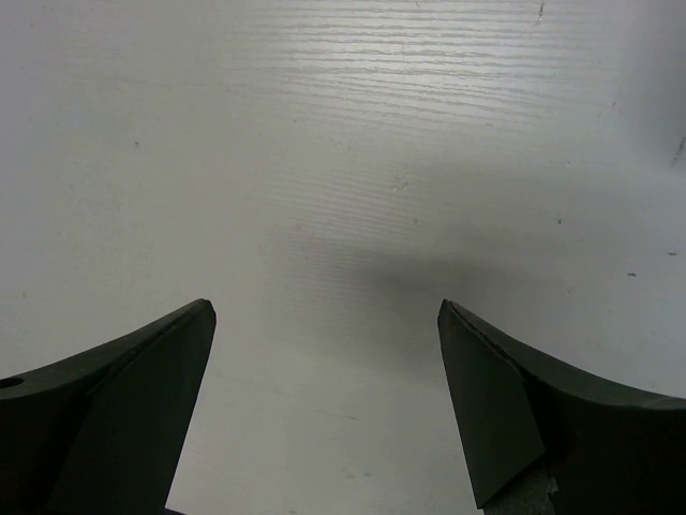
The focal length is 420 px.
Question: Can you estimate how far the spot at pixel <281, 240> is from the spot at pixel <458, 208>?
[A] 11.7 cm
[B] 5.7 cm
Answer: A

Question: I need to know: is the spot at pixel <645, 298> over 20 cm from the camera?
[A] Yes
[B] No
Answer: A

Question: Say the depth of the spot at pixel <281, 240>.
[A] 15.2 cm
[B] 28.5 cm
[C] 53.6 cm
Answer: B

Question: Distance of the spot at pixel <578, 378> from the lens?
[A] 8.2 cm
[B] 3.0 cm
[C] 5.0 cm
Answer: A

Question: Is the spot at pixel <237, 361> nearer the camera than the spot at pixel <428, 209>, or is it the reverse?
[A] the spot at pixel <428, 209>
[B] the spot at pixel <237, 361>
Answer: A

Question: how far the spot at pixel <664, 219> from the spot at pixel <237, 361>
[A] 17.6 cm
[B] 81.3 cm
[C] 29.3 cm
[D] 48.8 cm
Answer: C

